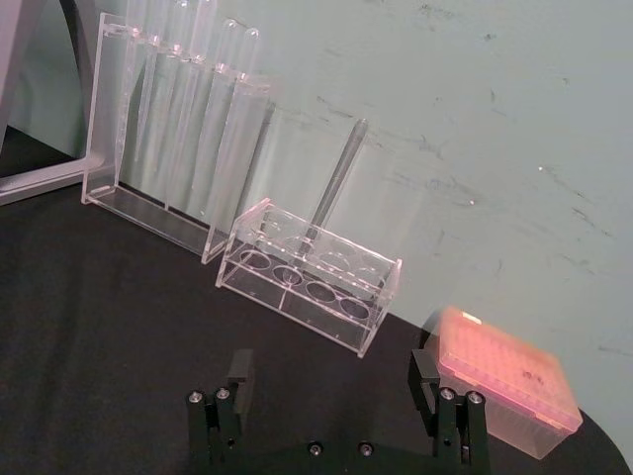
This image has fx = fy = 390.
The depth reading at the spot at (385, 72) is 35.4 centimetres.
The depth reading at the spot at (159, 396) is 25.6 centimetres.
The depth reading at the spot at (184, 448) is 23.5 centimetres.
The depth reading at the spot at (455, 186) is 37.1 centimetres.
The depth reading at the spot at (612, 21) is 29.4 centimetres.
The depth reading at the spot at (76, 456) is 21.0 centimetres.
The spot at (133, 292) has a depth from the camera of 32.7 centimetres.
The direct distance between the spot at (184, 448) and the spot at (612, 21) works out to 42.7 centimetres.
